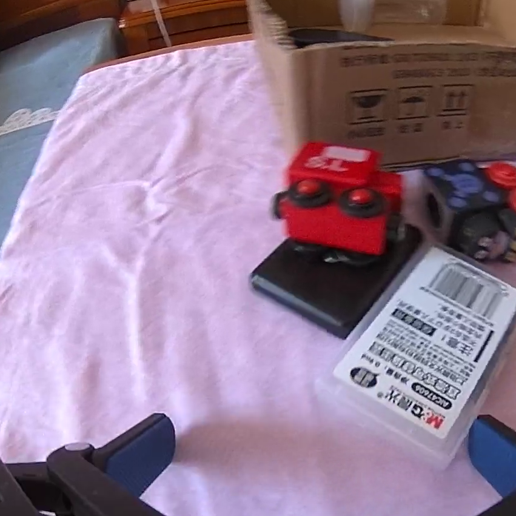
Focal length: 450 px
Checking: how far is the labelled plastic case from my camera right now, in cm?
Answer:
16.2
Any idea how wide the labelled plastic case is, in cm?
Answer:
5.0
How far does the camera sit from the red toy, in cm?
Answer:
17.0
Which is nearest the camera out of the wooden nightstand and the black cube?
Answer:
black cube
